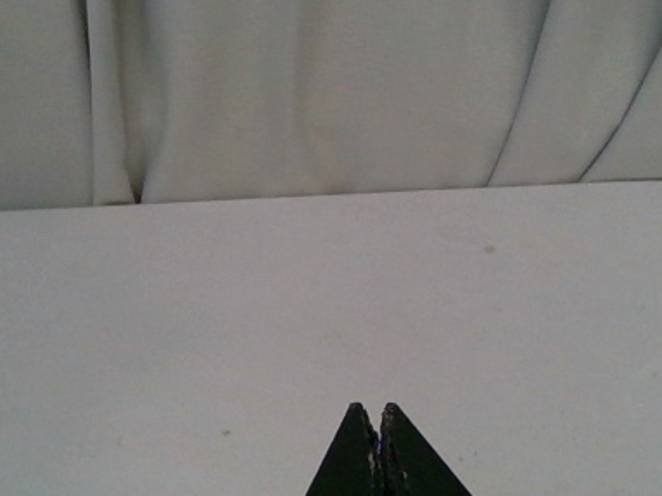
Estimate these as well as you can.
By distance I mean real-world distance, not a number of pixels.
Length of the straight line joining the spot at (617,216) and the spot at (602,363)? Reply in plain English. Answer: The spot at (617,216) and the spot at (602,363) sit about 7.3 inches from each other.
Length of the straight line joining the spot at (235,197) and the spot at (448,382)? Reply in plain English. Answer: The spot at (235,197) and the spot at (448,382) sit about 9.8 inches from each other.
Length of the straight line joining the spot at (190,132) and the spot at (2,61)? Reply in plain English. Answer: The spot at (190,132) and the spot at (2,61) sit about 5.2 inches from each other.
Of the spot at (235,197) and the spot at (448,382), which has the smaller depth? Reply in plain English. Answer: From the camera's viewpoint, the closer of the spot at (235,197) and the spot at (448,382) is the spot at (448,382).
